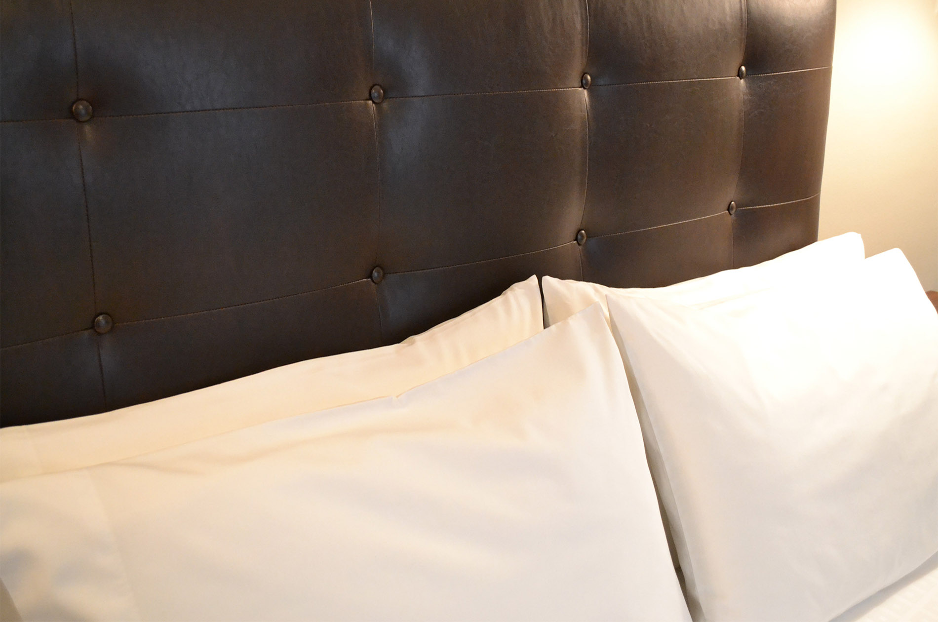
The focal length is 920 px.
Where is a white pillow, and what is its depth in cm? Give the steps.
Pixel: (713, 284)
Edge pixels: (544, 307), (862, 253)
Size in pixels = √((862 − 544)² + (307 − 253)²) = 323 px
Physical size ≈ 45.0 cm
Distance from the camera = focal length × physical size ÷ size in pixels = 920 × 45.0 ÷ 323 = 128.2 cm
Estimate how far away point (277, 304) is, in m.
0.992
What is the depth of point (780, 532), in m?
0.914
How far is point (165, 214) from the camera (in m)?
0.907
